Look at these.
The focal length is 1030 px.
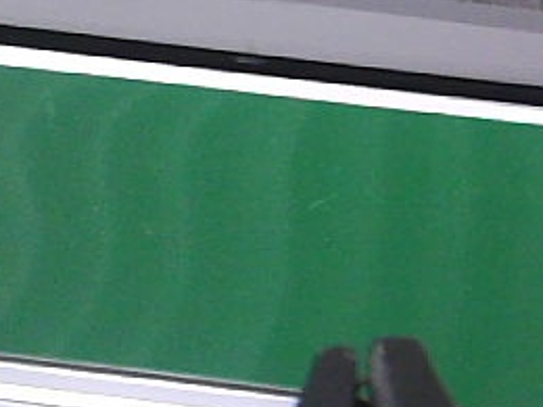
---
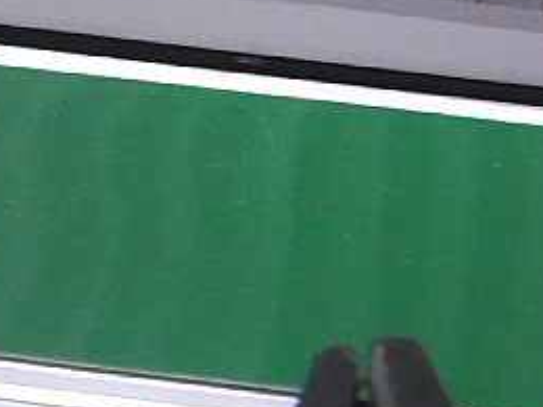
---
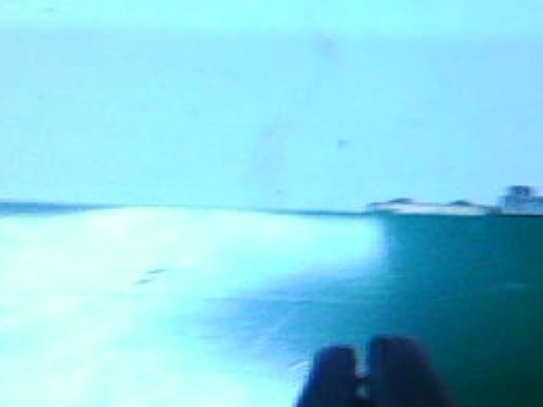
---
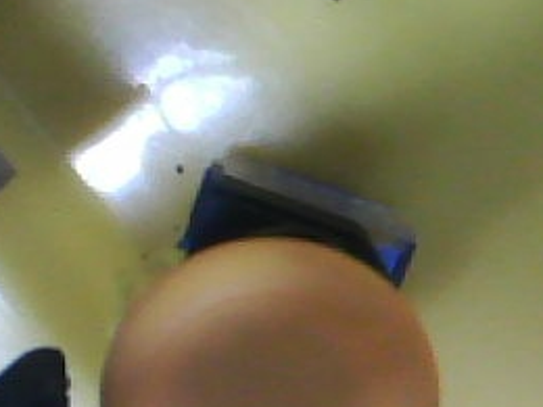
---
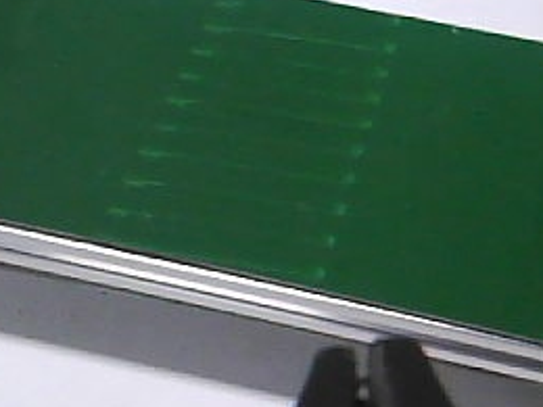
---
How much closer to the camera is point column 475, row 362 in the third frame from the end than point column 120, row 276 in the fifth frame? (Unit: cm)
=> 11.4
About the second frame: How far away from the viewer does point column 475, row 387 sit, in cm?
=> 25.8
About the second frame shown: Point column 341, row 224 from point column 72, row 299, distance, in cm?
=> 8.3
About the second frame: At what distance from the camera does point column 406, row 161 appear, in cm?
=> 34.6
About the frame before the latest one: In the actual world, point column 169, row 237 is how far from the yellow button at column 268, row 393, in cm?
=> 7.5
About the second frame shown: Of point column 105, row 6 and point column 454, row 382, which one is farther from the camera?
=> point column 105, row 6
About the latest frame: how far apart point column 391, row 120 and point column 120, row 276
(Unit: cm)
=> 11.7
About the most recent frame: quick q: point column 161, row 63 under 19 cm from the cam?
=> no
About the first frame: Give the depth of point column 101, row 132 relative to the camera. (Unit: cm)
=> 36.1
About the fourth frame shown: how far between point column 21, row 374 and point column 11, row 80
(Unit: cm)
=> 8.8
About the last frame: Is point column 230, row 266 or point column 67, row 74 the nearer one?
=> point column 230, row 266
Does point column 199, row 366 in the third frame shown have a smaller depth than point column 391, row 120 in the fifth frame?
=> yes
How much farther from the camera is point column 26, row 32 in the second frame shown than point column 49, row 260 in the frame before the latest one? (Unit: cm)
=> 40.3
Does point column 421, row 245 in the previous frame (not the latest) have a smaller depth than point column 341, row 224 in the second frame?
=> yes
